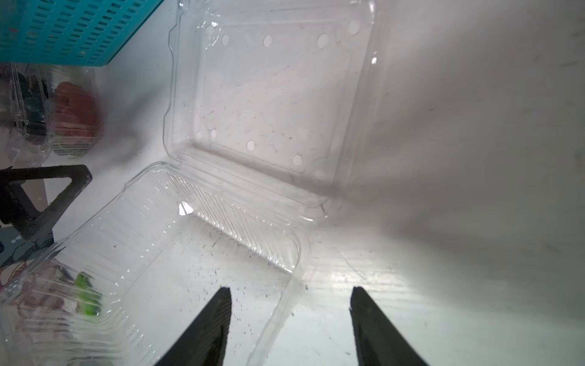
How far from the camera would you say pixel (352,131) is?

12.8 centimetres

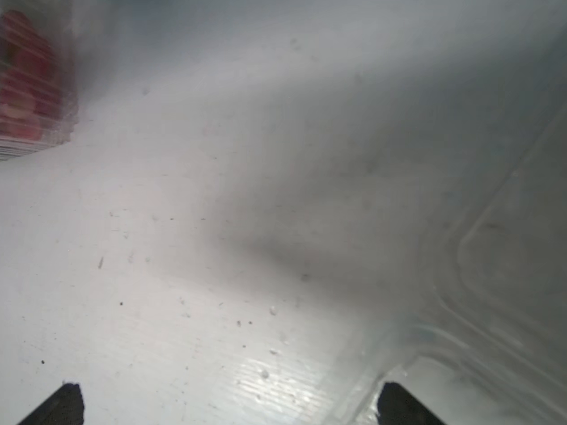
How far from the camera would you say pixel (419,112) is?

12.2 centimetres

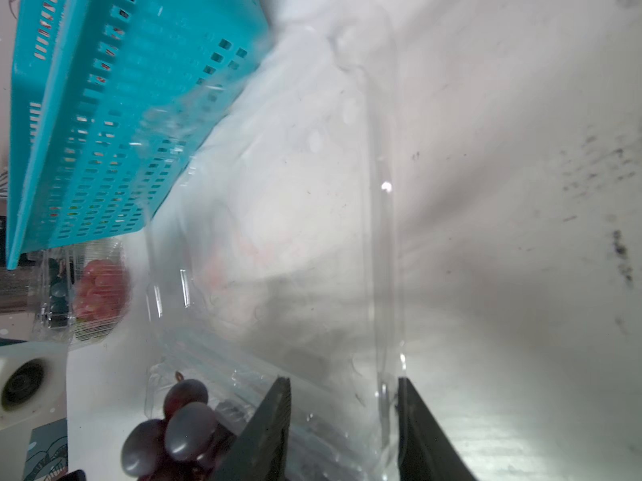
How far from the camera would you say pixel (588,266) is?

8.7 centimetres

